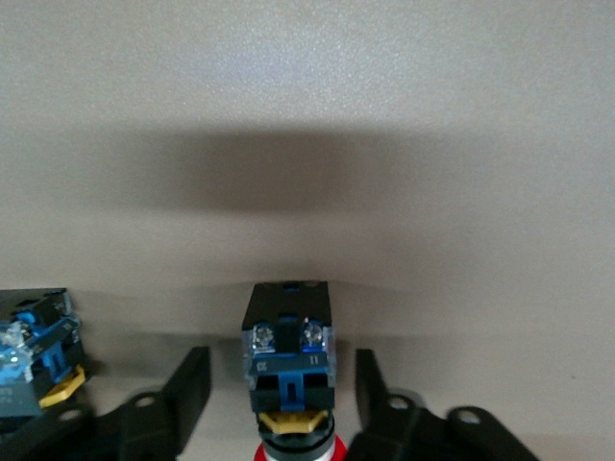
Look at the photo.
The red button at x=287, y=359: less than 20 cm from camera? Yes or no?
Answer:
yes
The spot at x=529, y=151: less than 20 cm from camera? Yes or no?
Answer:
yes
The spot at x=215, y=304: less than 30 cm from camera? Yes or no?
Answer:
yes
The spot at x=567, y=372: less than 31 cm from camera? Yes or no?
Answer:
yes
The spot at x=468, y=349: less than 9 cm from camera? Yes or no?
Answer:
no
The spot at x=480, y=383: less than 10 cm from camera? Yes or no?
Answer:
no
Need the closer of the spot at x=73, y=424 and the spot at x=279, y=240 to the camera.
Answer:
the spot at x=73, y=424
Work out how far the spot at x=567, y=372 is from the spot at x=279, y=240. Roughly is fine.
Answer:
14 cm
